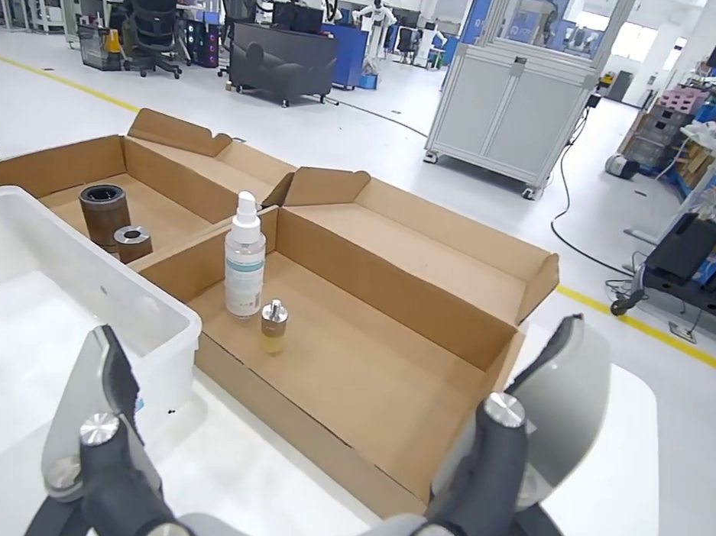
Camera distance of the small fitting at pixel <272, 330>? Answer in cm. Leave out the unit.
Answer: 36
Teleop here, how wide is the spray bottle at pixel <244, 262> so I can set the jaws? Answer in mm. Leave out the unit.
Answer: 39
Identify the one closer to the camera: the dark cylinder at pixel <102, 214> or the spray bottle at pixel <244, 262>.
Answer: spray bottle
